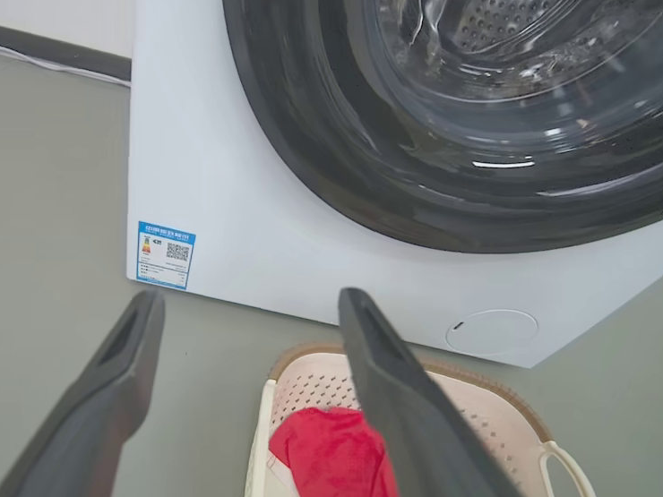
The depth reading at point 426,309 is 57.2 centimeters.
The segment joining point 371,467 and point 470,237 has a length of 25.6 centimeters.
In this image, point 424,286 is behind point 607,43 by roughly 16.0 centimeters.
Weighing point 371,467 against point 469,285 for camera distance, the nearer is point 371,467.
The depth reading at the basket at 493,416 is 48.6 centimeters.
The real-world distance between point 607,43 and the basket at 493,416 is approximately 36.3 centimeters.
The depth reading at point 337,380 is 46.5 centimeters.
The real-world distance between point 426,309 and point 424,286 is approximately 4.8 centimeters.
